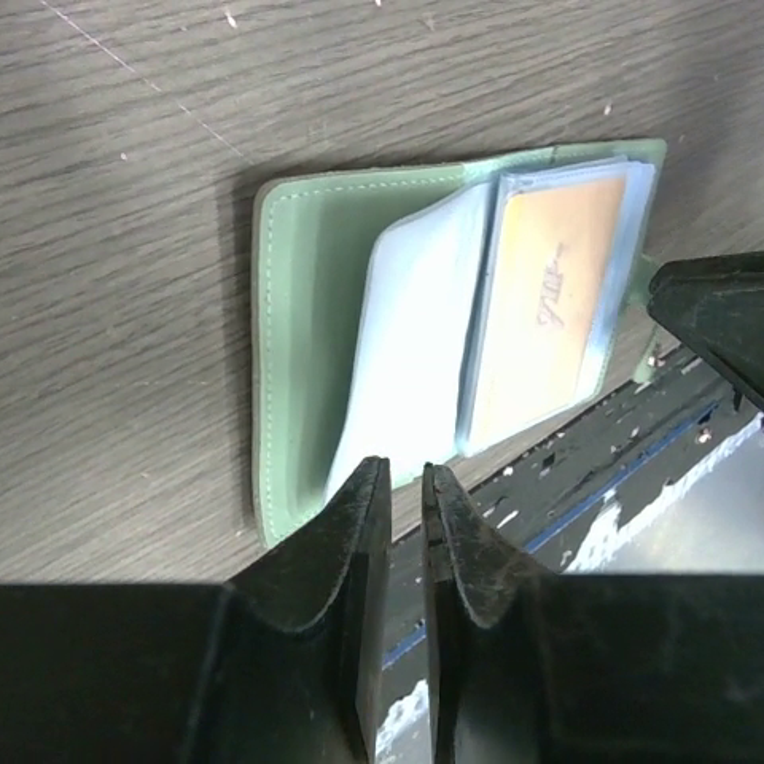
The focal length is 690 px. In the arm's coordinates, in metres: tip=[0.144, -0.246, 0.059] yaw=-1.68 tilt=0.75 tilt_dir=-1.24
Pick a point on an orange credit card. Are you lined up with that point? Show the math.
Orange credit card: pixel (551, 304)
Where the gripper would land, going straight down: (288, 380)
Offset right in the picture ≈ 0.092 m
Offset up in the picture ≈ -0.003 m
Picture right, in the arm's axes = (cos(yaw), sin(yaw)) = (cos(-1.68), sin(-1.68)) = (-0.109, -0.994)
Picture up, in the arm's axes = (-sin(yaw), cos(yaw)) = (0.994, -0.109)
Move = offset right × picture right + offset up × picture up = 0.092 × (-0.109, -0.994) + (-0.003) × (0.994, -0.109) = (-0.013, -0.091) m
Target = tip + move = (0.144, -0.246) + (-0.013, -0.091) = (0.131, -0.337) m
Distance to move = √((-0.013)² + (-0.091)²) = 0.092 m
Lined up (within 0.02 m)? 0.092 ≥ 0.02, so no
